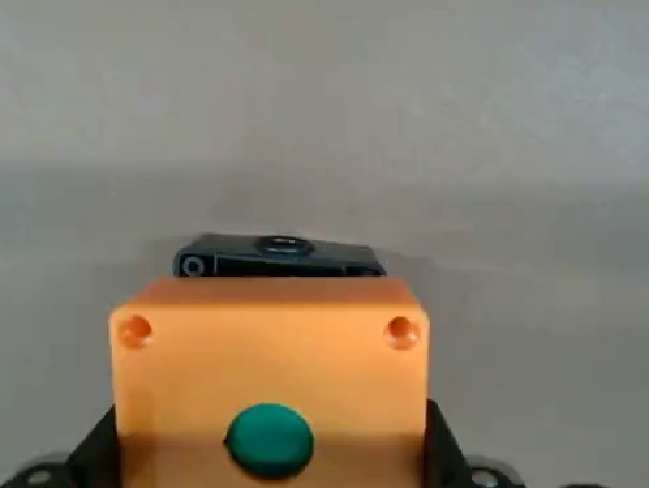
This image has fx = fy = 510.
the spot at (571, 308) depth:
20.2 centimeters
measured depth of the black block at (279, 256):
17.0 centimeters
the spot at (77, 247) distance from lens:
19.4 centimeters
